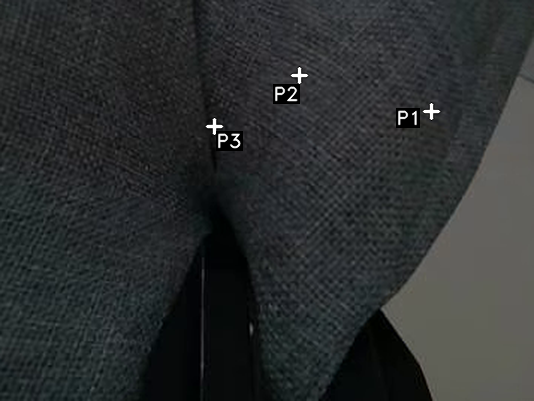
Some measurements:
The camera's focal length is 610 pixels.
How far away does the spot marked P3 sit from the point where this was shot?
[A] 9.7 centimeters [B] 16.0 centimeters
[A]

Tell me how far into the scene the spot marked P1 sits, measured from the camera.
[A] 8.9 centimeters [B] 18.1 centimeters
[A]

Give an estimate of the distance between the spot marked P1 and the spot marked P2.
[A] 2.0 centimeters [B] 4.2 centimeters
[A]

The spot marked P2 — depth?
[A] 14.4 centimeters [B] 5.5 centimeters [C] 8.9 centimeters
[C]

